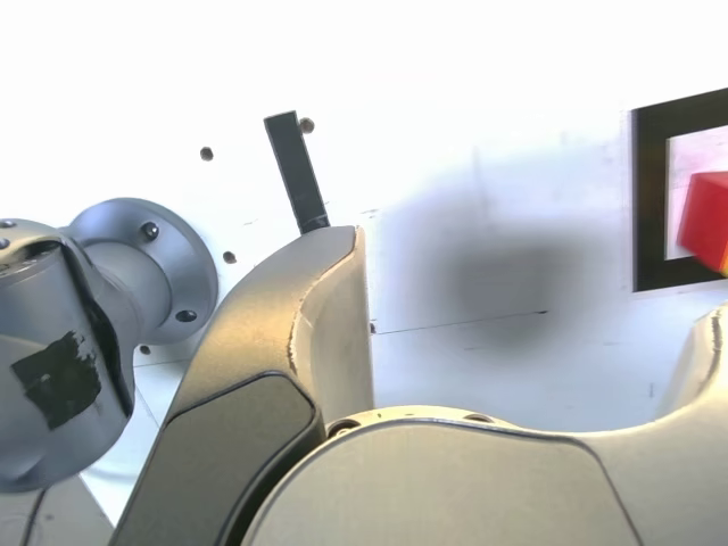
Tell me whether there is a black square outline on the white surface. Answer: Yes, at the right
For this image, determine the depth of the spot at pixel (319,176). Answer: Around 0.262m.
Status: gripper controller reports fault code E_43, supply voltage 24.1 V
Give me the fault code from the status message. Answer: E_43
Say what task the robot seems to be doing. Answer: Probably picking or placing a block
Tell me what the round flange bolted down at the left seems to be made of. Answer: It seems to be made of grey metal.
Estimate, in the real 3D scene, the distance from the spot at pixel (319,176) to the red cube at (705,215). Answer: My estimate is 0.207m.
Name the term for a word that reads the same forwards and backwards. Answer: A palindrome
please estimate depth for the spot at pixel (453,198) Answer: Close to 0.257m.
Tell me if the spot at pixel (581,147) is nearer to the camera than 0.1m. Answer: no
